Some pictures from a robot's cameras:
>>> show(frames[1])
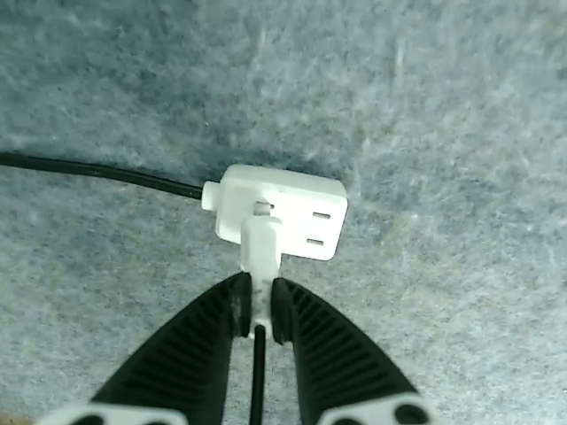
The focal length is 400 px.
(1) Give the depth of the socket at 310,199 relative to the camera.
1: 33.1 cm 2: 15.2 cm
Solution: 2
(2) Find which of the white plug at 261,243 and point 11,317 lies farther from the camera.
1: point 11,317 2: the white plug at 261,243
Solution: 1
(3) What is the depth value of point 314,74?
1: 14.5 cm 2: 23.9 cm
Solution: 1
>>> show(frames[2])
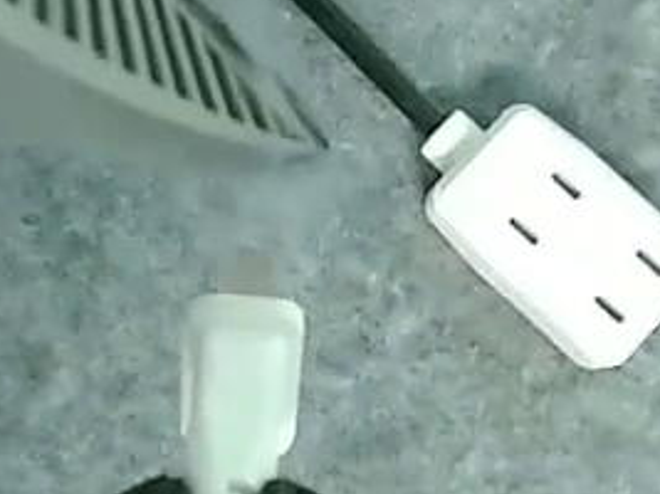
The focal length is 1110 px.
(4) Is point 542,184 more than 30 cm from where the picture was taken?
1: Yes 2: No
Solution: 2
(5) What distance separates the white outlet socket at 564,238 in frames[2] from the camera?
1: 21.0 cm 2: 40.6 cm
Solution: 1
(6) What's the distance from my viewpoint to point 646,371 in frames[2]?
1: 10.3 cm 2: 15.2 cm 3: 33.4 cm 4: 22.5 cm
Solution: 4
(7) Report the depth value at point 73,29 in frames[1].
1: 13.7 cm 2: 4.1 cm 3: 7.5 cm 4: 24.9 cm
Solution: 1
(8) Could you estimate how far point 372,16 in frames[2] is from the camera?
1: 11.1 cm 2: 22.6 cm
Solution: 2
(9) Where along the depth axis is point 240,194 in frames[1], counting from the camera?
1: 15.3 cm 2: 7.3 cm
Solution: 1
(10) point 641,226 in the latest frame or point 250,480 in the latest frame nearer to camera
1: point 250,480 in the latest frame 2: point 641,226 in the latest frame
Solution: 1
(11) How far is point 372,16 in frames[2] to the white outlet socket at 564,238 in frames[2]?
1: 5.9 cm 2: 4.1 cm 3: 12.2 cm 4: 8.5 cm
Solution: 1
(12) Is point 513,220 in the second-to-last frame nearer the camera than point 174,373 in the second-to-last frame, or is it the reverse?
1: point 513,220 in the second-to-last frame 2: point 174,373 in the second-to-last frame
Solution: 2
